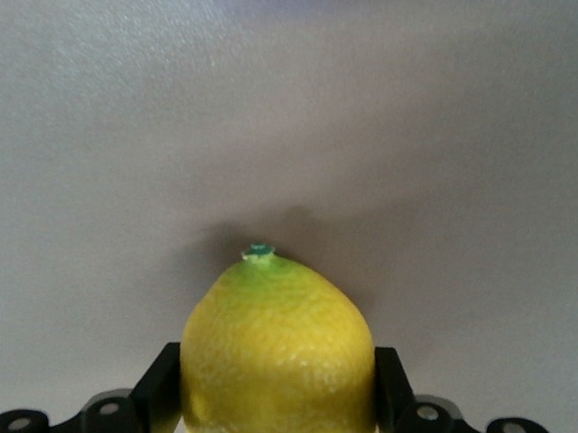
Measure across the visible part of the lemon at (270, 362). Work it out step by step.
Actual span ≈ 5.7 cm
Endpoints: (181, 362), (373, 362)
Apparent span = 373 - 181 = 192 px
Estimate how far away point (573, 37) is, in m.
0.110
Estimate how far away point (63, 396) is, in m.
0.169
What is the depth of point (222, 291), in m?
0.134
